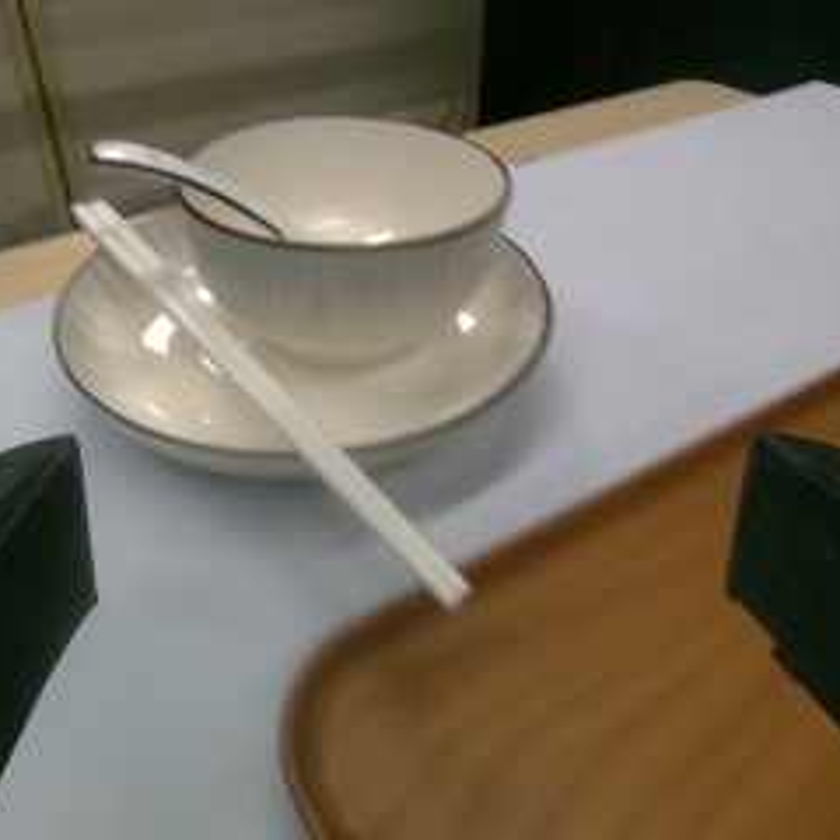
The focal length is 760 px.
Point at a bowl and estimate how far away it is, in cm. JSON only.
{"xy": [393, 190], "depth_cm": 30.7}
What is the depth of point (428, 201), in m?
0.300
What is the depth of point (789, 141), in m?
0.463
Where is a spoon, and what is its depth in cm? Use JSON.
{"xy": [110, 152], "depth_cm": 24.7}
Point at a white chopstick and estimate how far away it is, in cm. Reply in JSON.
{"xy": [390, 530], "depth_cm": 19.0}
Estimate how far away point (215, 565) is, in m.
0.224
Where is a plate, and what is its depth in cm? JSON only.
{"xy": [390, 407], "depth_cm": 27.2}
